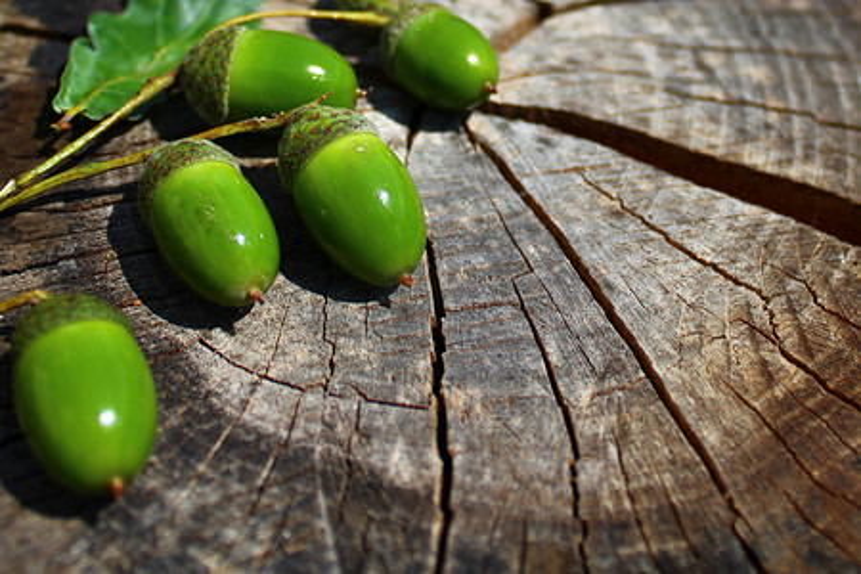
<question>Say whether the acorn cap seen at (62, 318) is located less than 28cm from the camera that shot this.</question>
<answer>Yes</answer>
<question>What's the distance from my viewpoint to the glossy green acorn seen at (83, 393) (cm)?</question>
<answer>It's about 14.9cm away.</answer>
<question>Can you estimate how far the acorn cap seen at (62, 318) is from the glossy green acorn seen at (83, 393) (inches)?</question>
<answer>About 0.5in.</answer>
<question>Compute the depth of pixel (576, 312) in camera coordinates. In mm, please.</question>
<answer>Looks like 180mm.</answer>
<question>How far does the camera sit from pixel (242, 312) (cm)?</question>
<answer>It's 17.8cm away.</answer>
